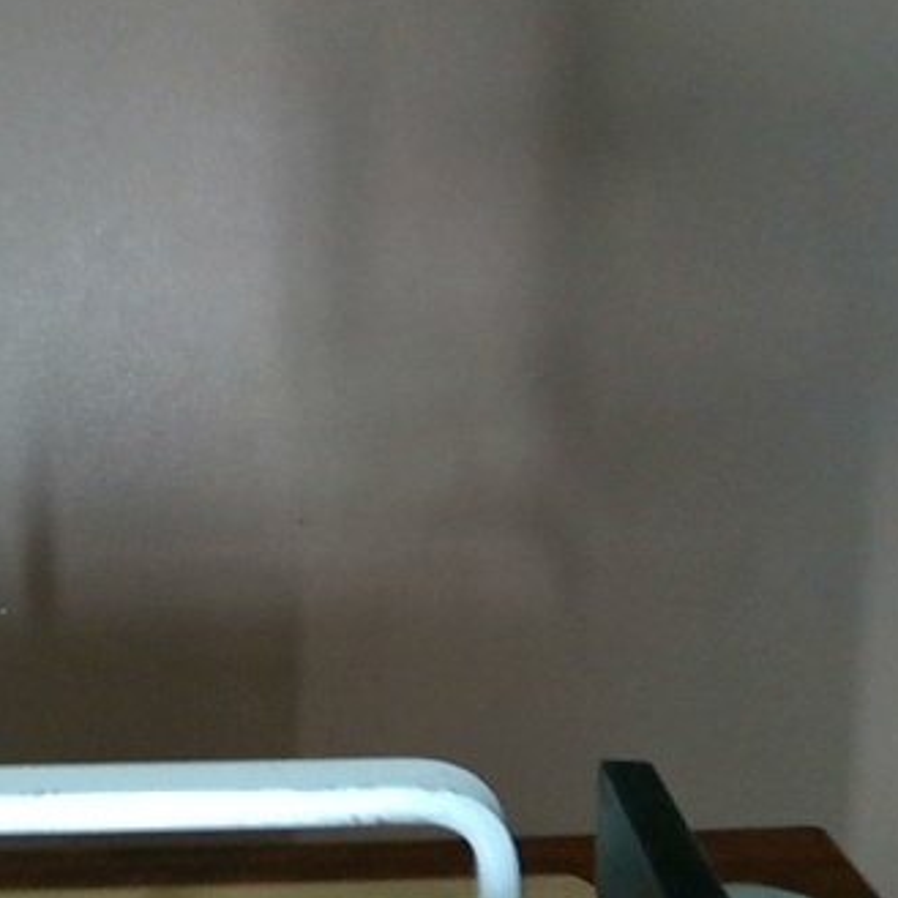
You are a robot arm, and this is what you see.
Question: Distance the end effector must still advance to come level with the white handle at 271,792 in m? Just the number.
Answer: 0.030

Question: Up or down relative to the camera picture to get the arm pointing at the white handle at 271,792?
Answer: down

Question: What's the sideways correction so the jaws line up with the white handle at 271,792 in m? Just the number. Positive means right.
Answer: -0.005

